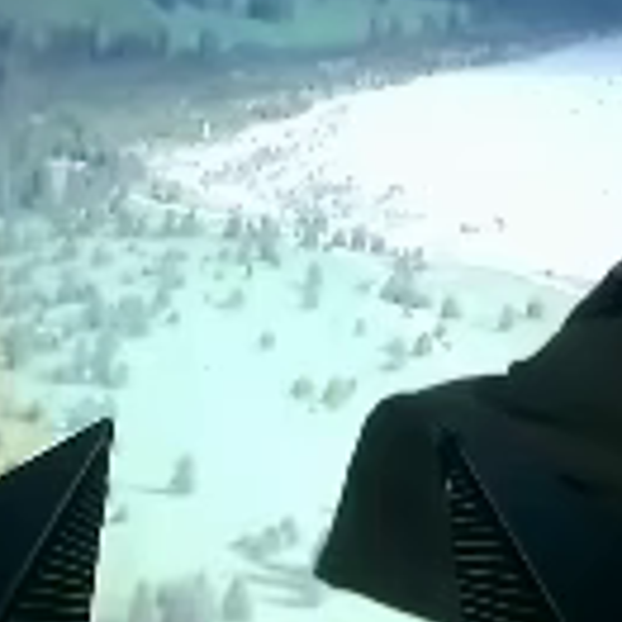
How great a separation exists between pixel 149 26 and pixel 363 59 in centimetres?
11.0

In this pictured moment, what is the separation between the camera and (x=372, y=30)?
553 mm

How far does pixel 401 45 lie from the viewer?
0.548 metres

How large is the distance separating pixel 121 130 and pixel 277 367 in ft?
0.471

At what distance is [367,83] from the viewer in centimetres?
54.4

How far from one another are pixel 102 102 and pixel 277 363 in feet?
0.528

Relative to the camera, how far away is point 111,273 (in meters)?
0.532

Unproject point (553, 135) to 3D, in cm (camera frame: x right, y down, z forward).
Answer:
(11.0, -8.0, 52.3)

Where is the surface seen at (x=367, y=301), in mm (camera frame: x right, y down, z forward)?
(25, -4, 514)

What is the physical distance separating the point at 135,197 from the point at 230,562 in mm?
177

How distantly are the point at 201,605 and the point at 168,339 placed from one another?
118mm

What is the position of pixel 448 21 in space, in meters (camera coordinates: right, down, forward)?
(0.066, -0.140, 0.549)

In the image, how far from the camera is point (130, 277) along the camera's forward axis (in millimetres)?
530

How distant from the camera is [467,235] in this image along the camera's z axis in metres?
0.517

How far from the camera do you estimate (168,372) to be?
51.5 centimetres

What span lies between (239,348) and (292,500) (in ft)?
0.236

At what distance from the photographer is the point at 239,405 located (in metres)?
0.508

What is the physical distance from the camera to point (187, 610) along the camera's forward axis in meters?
0.482
